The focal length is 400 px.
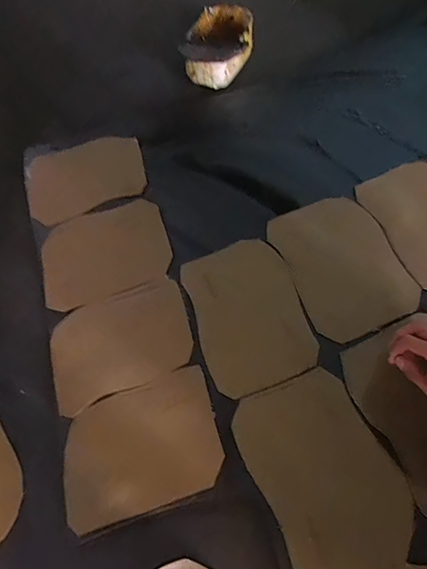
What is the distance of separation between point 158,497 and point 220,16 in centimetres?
96.3

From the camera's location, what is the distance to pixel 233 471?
0.54 m

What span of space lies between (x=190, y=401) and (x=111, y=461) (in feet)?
0.47

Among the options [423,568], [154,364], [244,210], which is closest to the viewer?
[423,568]

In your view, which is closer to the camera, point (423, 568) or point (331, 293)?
point (423, 568)

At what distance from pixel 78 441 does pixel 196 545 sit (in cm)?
22.6

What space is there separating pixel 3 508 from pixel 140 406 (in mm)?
259

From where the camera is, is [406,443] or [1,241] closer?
[406,443]

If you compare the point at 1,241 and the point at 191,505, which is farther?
the point at 1,241

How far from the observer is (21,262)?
902 millimetres

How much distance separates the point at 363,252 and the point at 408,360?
7.87 inches

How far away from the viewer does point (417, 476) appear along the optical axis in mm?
511

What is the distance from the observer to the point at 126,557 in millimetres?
535

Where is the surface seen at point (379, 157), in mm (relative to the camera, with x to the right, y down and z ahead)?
(361, -276, 835)

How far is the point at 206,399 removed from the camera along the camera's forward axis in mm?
583

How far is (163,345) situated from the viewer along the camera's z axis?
68.7 cm

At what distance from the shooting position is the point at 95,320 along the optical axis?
0.67 metres

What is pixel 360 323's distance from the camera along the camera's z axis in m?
0.72

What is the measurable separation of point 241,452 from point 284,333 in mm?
180

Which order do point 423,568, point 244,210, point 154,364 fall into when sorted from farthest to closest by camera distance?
point 244,210
point 154,364
point 423,568

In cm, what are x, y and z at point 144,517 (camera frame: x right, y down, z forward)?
(-9.2, 31.3, 55.0)

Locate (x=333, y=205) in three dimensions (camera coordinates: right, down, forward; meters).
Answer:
(0.199, -0.131, 0.640)

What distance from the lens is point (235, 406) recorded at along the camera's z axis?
22.39 inches
